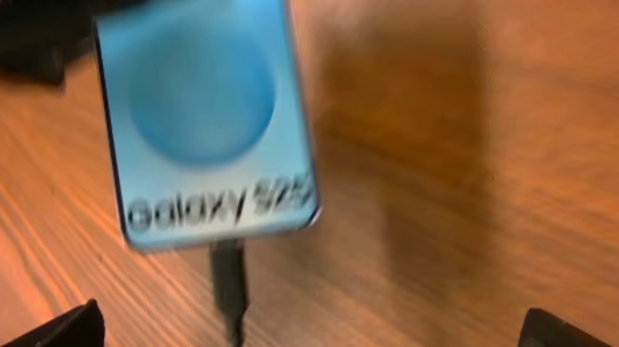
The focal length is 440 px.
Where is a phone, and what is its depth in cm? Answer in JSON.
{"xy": [198, 64], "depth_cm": 14.6}
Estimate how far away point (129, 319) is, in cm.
32.5
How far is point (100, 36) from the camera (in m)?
0.149
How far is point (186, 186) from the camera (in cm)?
14.4
